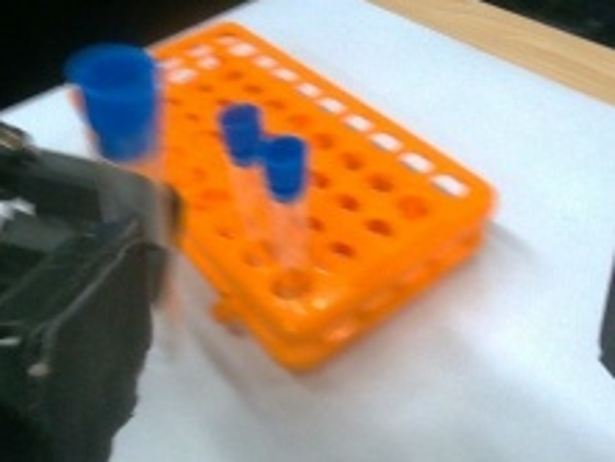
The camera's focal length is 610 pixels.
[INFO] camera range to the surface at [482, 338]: 28 centimeters
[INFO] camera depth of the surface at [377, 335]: 29 centimeters
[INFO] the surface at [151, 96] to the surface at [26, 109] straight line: 38 centimeters
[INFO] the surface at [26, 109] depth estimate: 45 centimeters
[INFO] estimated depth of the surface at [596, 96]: 43 centimeters
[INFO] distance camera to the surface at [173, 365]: 28 centimeters
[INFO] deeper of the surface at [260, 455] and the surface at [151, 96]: the surface at [260, 455]
